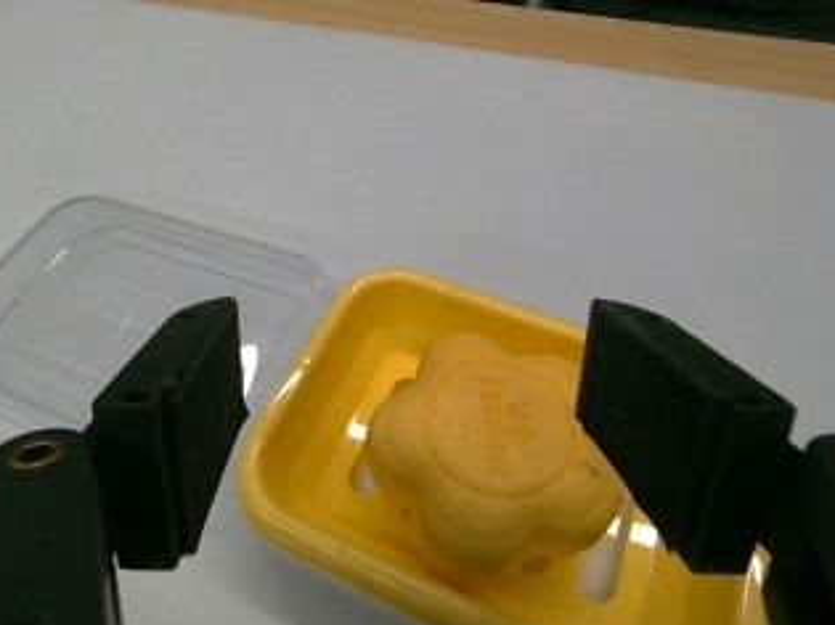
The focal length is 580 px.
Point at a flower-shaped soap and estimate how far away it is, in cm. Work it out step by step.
Location: (491, 464)
Edge pixels: (443, 339), (522, 556)
Span in the image = √((522 − 443)² + (556 − 339)²) = 231 px
Real span ≈ 5.8 cm
Distance from the camera = focal length × real span / span in the image = 580 × 5.8 / 231 = 14.6 cm
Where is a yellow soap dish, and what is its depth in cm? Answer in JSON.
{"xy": [332, 329], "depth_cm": 17.6}
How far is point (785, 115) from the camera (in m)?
0.28
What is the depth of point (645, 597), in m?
0.15
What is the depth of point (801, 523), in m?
0.06
